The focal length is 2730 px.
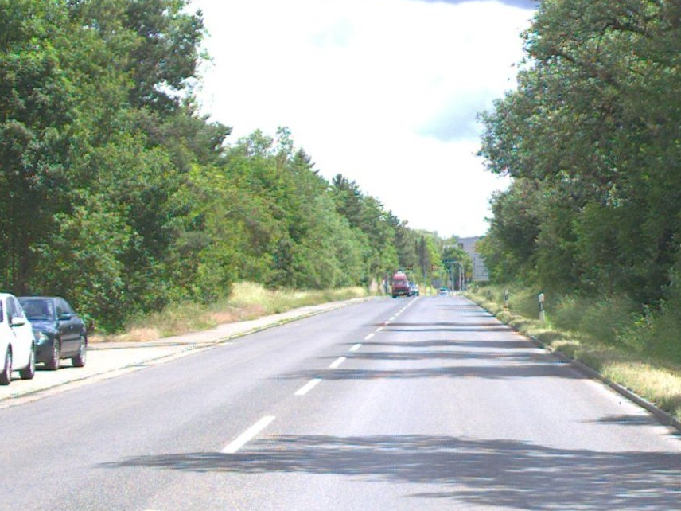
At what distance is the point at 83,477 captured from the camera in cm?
2104

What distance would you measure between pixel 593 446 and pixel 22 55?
51732 mm

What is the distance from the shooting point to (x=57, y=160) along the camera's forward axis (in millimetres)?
75312

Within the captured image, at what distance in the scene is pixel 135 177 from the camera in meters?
79.3

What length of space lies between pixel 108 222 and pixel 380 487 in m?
56.1

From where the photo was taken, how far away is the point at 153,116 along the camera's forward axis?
77.3 metres

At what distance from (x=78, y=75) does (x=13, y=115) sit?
2.19 metres

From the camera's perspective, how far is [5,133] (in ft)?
244

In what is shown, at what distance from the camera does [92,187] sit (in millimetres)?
76321

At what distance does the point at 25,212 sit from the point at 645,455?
56998 millimetres

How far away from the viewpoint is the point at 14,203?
79.1m

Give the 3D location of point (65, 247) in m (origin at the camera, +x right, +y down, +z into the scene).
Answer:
(-7.54, -0.22, 75.43)

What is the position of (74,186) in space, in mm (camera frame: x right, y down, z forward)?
(-7259, -1857, 74997)

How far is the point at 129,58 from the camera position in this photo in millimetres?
78790

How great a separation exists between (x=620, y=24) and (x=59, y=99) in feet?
84.9

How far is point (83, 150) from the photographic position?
7621cm

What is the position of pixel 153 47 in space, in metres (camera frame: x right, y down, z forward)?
(-5.41, -5.98, 79.56)

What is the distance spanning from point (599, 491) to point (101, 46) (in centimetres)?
5929
